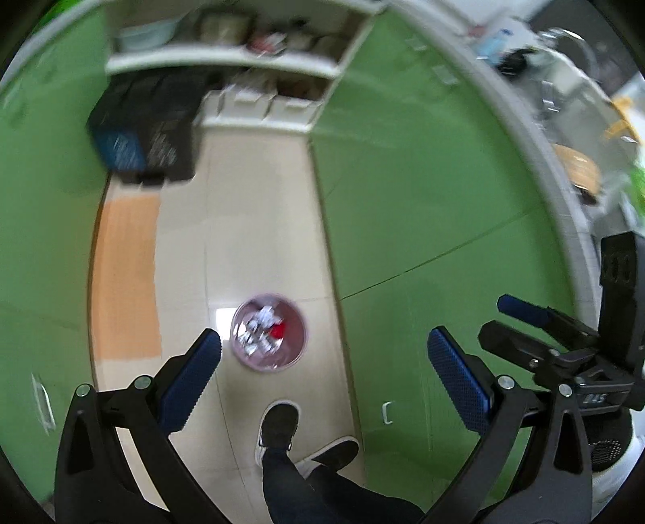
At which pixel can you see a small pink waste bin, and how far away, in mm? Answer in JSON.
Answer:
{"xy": [269, 331], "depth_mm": 769}

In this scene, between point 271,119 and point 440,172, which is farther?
point 271,119

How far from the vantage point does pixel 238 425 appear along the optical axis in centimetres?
66.0

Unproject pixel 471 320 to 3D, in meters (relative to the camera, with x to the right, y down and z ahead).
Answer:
(0.269, 0.106, 0.378)

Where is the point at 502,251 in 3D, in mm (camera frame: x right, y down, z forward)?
(286, -15, 319)

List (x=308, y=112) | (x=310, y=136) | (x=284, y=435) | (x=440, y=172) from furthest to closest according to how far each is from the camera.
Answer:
(x=310, y=136), (x=308, y=112), (x=284, y=435), (x=440, y=172)

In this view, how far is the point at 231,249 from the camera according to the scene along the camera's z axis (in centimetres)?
84.8

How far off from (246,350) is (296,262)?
14.62 inches

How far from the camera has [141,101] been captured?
1.647 feet

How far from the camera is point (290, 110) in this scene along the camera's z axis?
0.95m

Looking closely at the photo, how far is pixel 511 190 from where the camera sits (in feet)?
0.94

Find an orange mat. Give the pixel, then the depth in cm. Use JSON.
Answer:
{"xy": [125, 274], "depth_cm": 67.0}

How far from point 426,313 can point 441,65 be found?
1.767 ft

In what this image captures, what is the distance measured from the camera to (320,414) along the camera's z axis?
76.9 centimetres

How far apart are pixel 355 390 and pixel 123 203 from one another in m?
1.15

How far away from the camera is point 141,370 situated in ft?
1.97

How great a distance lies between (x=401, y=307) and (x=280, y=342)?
41.3cm

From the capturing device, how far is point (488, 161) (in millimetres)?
318
